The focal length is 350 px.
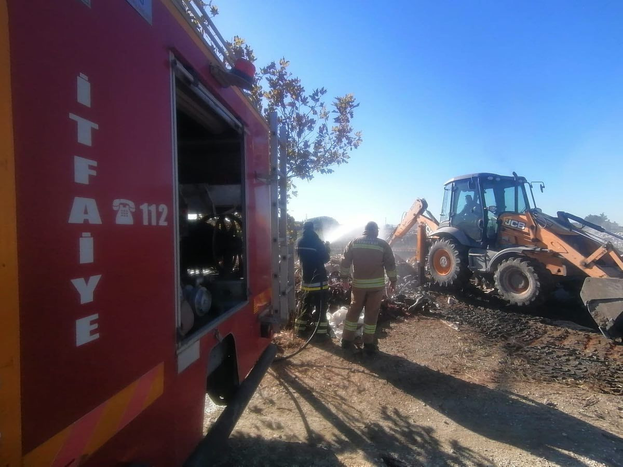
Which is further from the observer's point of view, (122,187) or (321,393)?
(321,393)

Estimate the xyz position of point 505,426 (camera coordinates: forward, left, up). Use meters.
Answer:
(3.00, -1.67, -1.66)

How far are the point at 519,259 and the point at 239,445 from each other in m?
6.12

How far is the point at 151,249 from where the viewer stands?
1406 millimetres

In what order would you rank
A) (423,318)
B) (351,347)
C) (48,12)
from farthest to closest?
(423,318)
(351,347)
(48,12)

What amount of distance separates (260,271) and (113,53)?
1989 millimetres

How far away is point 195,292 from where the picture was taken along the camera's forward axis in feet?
6.84

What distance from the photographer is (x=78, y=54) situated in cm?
106

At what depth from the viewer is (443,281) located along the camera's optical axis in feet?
27.7

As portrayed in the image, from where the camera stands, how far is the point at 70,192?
1011mm

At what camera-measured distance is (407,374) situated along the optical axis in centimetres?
402

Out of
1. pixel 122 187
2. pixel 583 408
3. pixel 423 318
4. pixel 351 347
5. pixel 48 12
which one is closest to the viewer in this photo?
pixel 48 12

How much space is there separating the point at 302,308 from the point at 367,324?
1.10m

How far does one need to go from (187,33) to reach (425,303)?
20.1ft

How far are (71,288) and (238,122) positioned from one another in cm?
184

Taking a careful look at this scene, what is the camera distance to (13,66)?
2.81 feet

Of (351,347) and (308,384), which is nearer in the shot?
(308,384)

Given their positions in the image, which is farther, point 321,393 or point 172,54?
point 321,393

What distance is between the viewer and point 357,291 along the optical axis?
15.2 feet

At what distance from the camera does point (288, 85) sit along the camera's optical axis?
6.55 meters

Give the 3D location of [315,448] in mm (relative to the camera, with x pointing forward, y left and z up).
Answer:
(2689, -30, -1658)

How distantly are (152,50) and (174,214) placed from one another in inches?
27.3

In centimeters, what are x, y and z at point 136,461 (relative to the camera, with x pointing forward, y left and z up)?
(132, 66, -86)
